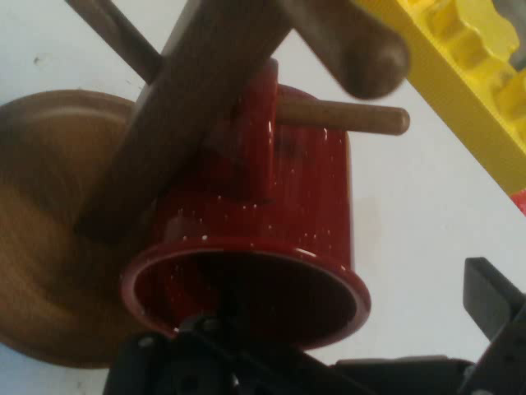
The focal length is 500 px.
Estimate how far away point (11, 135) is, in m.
0.248
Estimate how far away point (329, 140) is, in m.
0.212
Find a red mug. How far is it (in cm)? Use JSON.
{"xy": [252, 226], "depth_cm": 16.9}
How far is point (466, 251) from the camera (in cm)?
40.8
